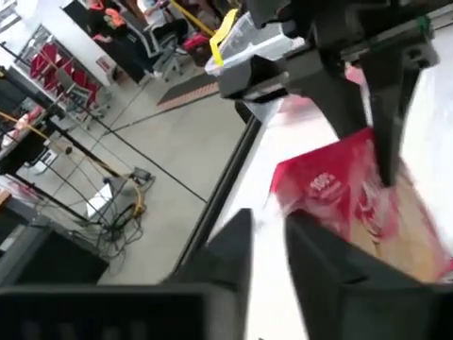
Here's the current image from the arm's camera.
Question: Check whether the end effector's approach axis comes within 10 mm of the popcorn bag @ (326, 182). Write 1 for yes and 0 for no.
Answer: 0

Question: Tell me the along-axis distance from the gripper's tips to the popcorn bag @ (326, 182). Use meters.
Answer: 0.017 m.

